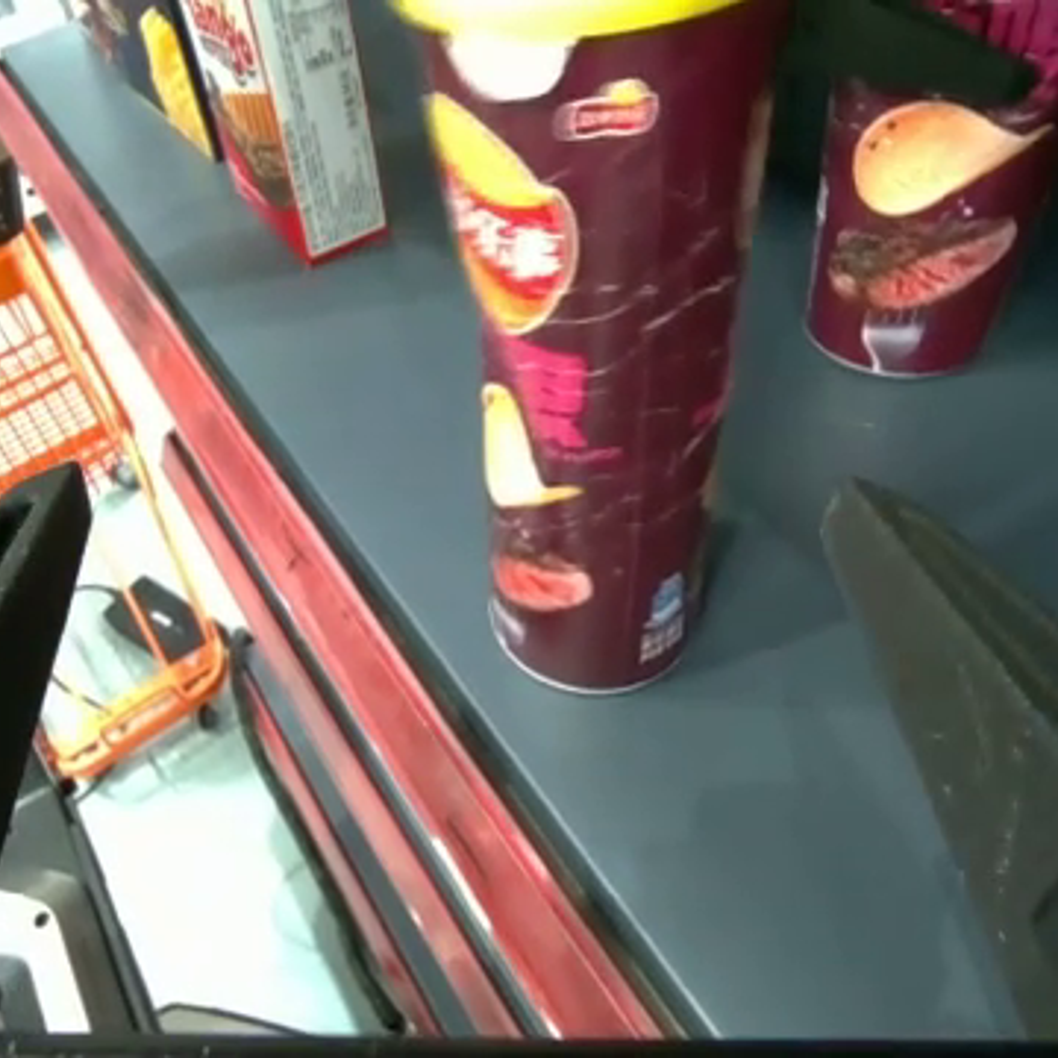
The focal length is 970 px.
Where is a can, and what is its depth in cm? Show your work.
Pixel: (938, 166)
Edges: (826, 140), (1045, 205)
Apparent size = sqrt((1045 - 826)**2 + (205 - 140)**2) = 228 px
Real size ~ 7.3 cm
Distance from the camera = focal length * real size / apparent size = 970 * 7.3 / 228 = 31.1 cm
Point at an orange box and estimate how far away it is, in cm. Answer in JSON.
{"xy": [277, 57], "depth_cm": 41.3}
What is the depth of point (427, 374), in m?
0.421
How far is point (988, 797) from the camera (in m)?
0.087
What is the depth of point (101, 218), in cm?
57.1
